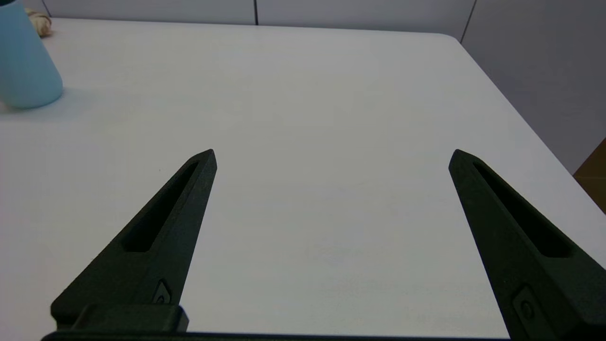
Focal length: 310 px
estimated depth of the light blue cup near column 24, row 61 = 363 mm
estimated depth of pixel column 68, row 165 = 335 mm
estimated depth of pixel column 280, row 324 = 231 mm
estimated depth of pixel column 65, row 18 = 628 mm
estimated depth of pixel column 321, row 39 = 579 mm
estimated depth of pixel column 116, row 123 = 387 mm
